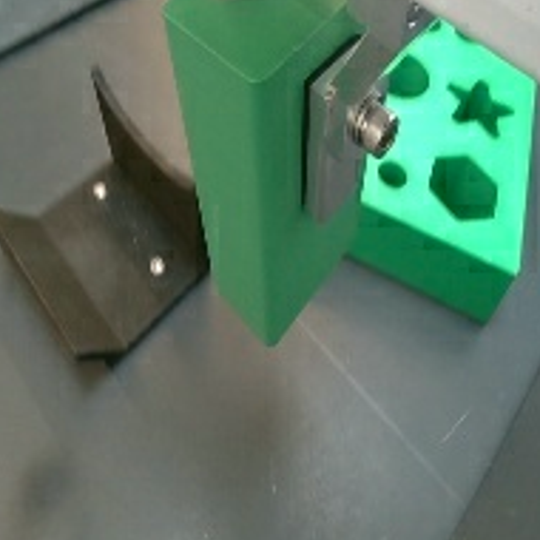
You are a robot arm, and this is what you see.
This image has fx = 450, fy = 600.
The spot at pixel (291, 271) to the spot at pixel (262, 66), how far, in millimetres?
71
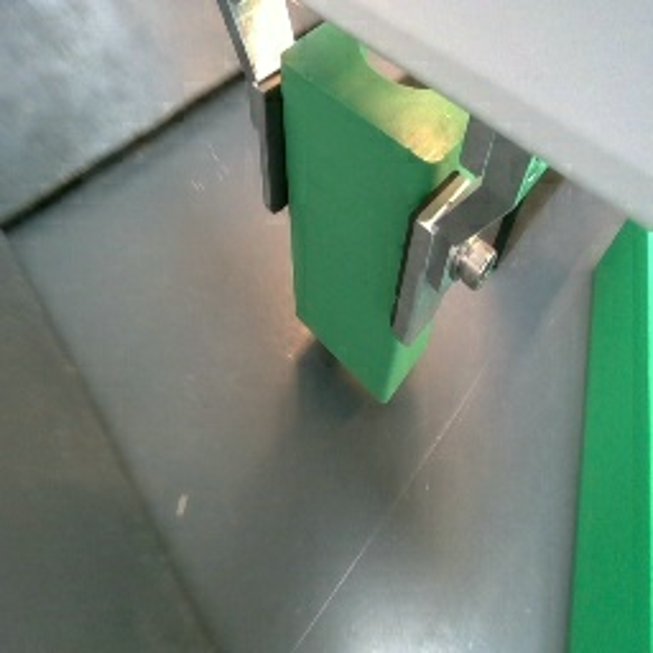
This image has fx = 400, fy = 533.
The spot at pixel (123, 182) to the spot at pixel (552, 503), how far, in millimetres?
290
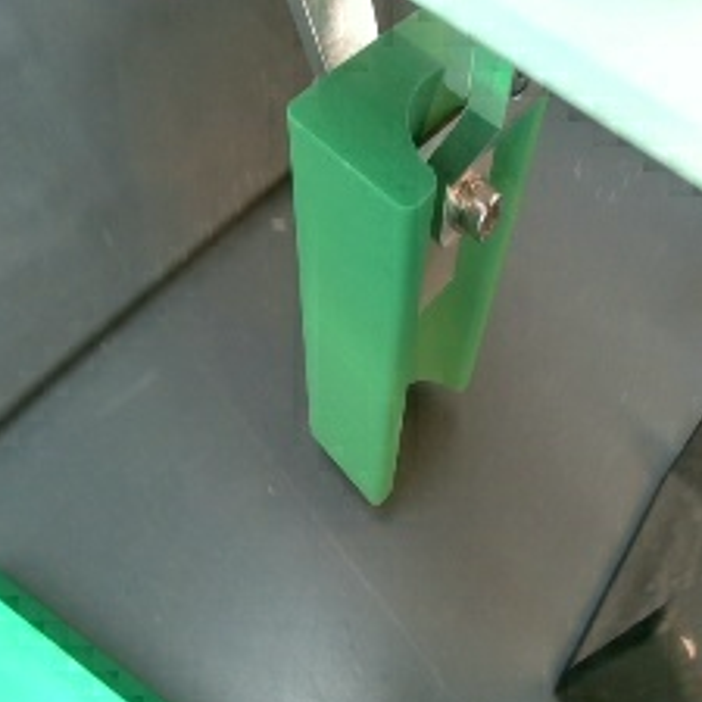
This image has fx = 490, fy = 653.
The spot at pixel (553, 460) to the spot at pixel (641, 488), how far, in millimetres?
33
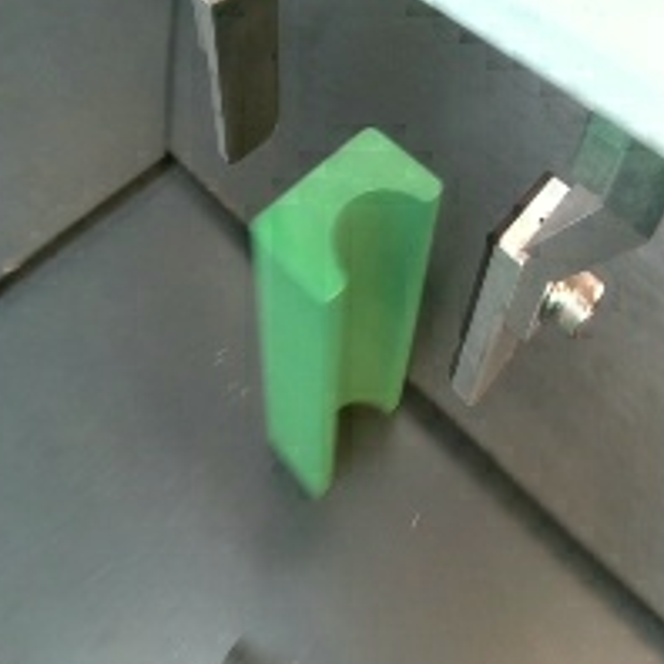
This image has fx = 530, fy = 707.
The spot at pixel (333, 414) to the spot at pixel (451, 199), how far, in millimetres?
100
